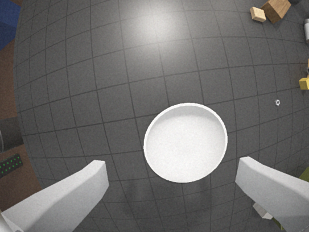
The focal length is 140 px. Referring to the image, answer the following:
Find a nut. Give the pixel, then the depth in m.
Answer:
[276,102], 0.195 m

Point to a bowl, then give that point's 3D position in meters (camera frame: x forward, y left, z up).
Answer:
(185, 142), at (0.211, -0.047, -0.041)

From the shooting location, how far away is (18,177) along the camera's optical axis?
3.750 feet

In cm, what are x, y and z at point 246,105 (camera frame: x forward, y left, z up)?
(20.4, -15.3, 1.7)

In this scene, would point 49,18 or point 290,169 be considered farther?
point 290,169

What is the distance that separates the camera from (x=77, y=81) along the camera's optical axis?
206mm

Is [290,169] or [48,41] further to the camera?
[290,169]

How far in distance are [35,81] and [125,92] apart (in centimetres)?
19.5

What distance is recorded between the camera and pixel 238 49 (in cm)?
19.0

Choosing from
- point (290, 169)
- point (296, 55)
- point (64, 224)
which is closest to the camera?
point (64, 224)

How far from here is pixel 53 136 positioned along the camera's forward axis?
0.223m

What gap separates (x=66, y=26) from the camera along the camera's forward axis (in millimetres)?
191

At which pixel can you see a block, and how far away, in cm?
(257, 14), 16.3 cm

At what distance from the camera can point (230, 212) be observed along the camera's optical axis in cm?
24.0

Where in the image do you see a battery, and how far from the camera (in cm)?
(306, 37), 16.0 cm

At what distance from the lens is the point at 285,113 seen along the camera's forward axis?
20.3 centimetres

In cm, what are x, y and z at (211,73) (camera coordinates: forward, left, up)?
(19.8, -8.5, 6.4)

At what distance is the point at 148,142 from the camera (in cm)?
19.1

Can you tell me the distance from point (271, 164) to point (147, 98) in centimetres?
28.6

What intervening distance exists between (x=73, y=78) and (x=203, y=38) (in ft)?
0.714

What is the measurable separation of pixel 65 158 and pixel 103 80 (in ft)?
0.542
